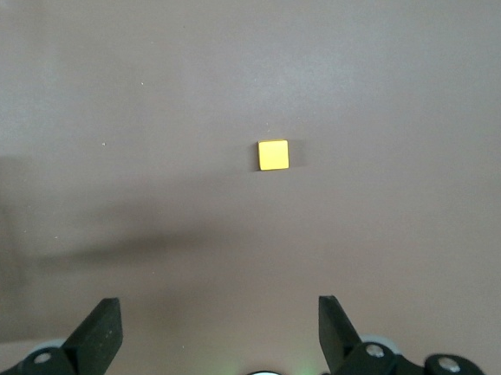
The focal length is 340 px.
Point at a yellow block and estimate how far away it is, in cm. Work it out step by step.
Pixel: (273, 151)
Edge pixels: (272, 140), (274, 169)
Size in pixels = sqrt((274 - 272)**2 + (169 - 140)**2) = 29 px
Physical size ~ 5.1 cm
Depth = focal length * physical size / size in pixels = 340 * 5.1 / 29 = 59.8 cm
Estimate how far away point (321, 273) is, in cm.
68.7
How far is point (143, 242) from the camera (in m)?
0.68
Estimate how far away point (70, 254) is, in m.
0.69
